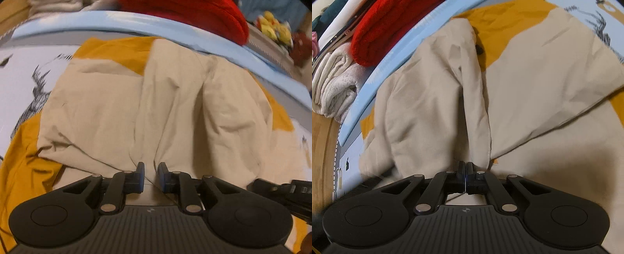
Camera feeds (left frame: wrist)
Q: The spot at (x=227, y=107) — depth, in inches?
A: 5.5 in.
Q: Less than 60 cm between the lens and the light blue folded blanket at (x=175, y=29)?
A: Yes.
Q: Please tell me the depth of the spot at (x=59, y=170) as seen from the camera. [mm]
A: 137 mm.
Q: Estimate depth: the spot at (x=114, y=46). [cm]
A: 22.3 cm.
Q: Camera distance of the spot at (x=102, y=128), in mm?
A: 157 mm.
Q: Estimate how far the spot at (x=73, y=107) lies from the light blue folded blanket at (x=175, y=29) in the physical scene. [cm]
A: 41.3 cm.
